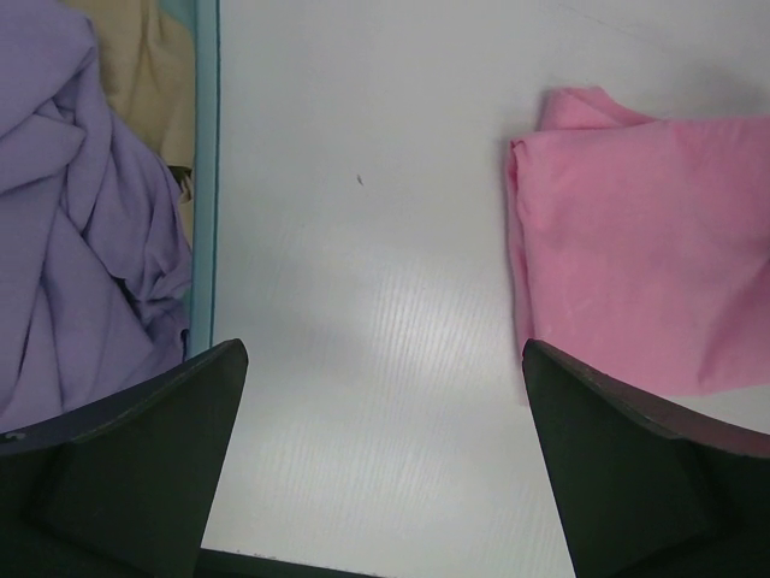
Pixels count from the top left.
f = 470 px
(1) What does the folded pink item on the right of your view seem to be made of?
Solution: It seems to be made of soft fabric.
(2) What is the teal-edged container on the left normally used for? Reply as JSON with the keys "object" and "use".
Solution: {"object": "teal-edged container", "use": "holding or storing items"}
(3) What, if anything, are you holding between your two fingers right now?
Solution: Nothing
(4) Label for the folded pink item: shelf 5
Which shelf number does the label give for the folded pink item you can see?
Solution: The label says it goes on shelf 5.
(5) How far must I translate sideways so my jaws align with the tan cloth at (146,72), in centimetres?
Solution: Left 13.9 cm.
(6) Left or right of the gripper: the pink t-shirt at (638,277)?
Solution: Right.
